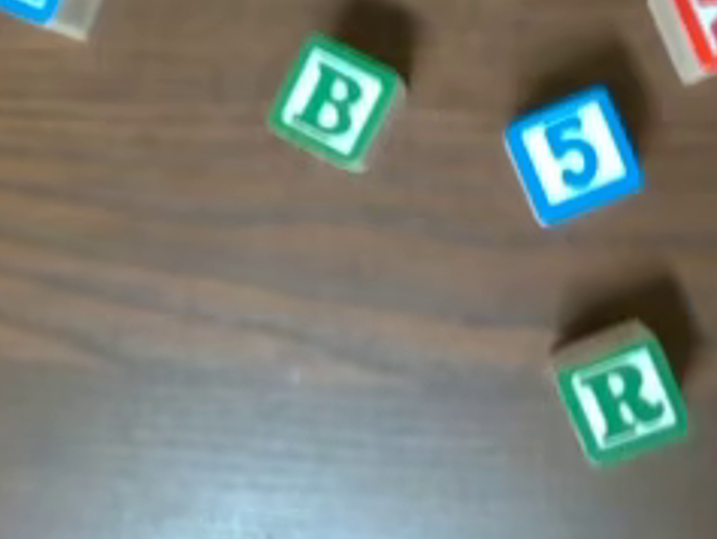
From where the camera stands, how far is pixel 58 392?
337mm

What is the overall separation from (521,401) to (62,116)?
0.590 ft

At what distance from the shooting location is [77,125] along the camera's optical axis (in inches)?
12.94

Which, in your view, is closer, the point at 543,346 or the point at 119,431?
the point at 543,346

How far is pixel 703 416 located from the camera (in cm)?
31.0

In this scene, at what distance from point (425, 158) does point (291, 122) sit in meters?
0.05

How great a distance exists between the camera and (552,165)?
0.28 metres

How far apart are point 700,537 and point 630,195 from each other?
0.357 ft

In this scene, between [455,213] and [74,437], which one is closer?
[455,213]

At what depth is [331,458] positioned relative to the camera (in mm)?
327

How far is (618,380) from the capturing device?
28.2cm

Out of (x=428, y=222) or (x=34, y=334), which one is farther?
(x=34, y=334)

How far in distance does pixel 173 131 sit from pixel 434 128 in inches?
3.38

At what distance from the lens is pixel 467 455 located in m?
0.32

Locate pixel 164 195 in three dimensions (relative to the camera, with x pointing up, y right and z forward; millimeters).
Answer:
(25, -66, 327)

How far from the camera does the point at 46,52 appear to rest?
0.33 metres

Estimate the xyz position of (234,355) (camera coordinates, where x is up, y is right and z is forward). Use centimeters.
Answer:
(-2.9, -4.2, 32.8)

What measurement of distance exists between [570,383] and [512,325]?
36mm

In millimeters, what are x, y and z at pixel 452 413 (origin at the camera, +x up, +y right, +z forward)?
(-46, 29, 320)

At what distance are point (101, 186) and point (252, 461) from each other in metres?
0.11

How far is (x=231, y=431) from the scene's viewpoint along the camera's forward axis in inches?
13.00
